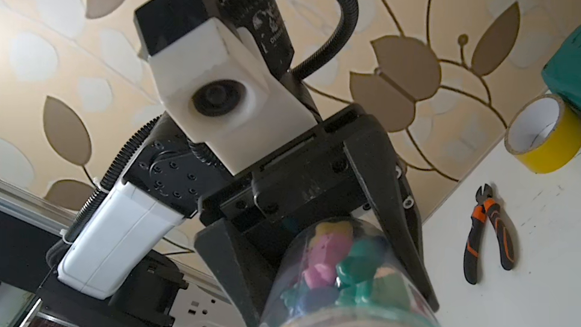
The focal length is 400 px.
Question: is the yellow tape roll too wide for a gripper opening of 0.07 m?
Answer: Yes

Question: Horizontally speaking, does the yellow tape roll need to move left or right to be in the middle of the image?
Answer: Left

